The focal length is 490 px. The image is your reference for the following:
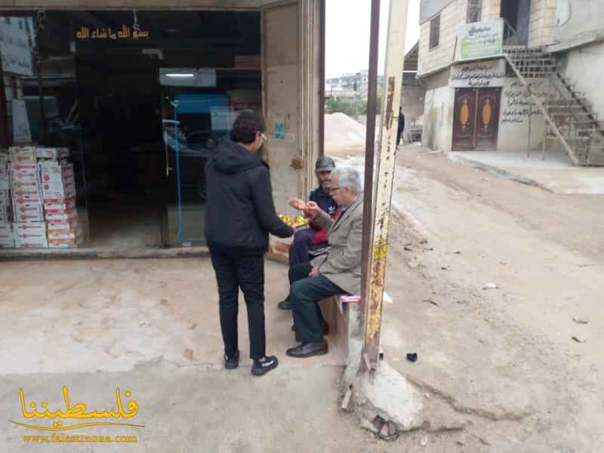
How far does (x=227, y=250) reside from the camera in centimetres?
280

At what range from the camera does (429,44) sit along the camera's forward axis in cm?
2170

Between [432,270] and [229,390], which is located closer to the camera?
[229,390]

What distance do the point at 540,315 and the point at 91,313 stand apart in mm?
3789

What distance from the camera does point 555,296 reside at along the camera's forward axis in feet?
15.2

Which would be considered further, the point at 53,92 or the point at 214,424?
the point at 53,92

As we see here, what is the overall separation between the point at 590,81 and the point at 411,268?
40.5 feet

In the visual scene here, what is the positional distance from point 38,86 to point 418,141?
898 inches

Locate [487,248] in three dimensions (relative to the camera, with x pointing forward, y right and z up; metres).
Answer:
(6.30, 2.41, -0.28)

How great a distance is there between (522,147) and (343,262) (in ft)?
56.4

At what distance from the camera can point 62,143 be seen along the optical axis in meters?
5.52

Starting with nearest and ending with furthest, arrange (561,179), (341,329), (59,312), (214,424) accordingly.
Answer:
(214,424) < (341,329) < (59,312) < (561,179)

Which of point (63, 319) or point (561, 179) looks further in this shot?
point (561, 179)

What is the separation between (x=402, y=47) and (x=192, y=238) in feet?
12.6

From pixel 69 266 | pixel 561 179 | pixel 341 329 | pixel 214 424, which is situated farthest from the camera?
pixel 561 179

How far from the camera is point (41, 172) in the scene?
208 inches

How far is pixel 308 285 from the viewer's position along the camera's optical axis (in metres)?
3.19

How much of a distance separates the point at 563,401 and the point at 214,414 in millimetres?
2059

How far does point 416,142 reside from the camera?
25812mm

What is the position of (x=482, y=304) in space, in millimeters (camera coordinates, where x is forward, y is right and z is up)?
(4457, 1653, -717)

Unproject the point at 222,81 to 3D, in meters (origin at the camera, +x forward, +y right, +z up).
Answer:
(5.27, -0.86, 1.57)

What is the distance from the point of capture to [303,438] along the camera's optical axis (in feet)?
8.43

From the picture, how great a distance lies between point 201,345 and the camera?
3.45m
